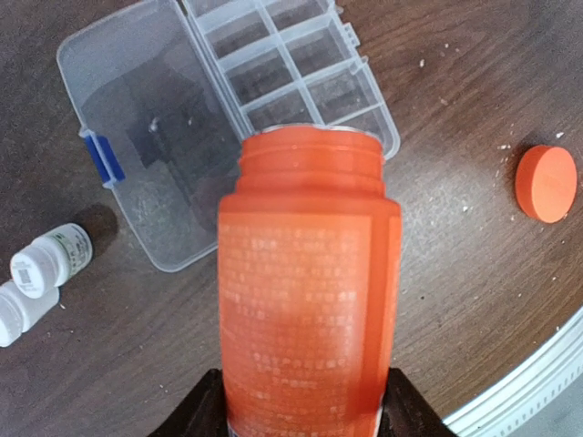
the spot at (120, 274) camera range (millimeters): 168
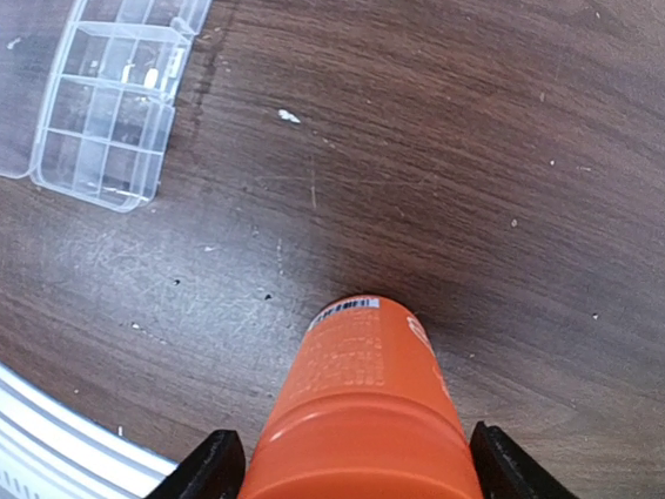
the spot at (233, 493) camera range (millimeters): 75
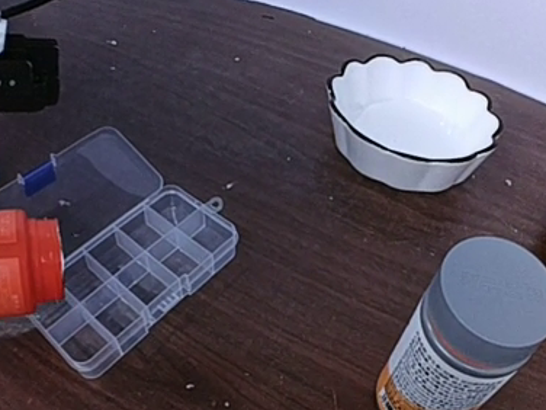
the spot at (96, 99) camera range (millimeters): 418
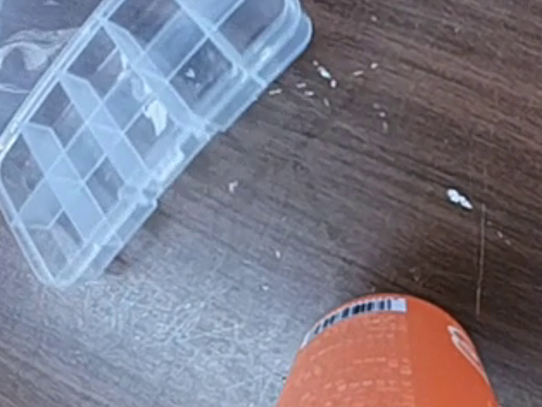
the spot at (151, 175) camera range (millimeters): 213
